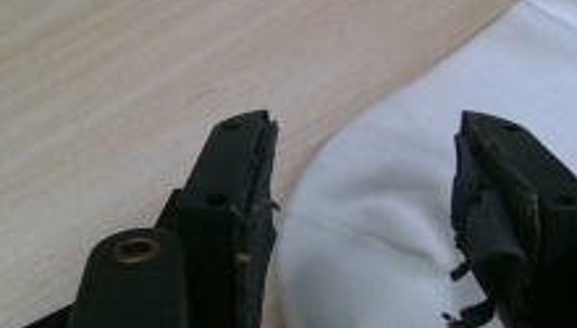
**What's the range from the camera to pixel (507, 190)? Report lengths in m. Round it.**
Roughly 0.08 meters from the viewpoint.

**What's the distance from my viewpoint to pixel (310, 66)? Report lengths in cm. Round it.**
About 16 centimeters from the camera.

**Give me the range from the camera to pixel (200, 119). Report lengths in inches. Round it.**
Close to 6 inches.

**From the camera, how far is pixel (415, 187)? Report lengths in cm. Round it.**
Looks like 15 centimeters.

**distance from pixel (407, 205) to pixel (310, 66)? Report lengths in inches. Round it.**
Roughly 2 inches in a straight line.

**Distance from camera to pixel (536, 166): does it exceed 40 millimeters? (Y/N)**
Y

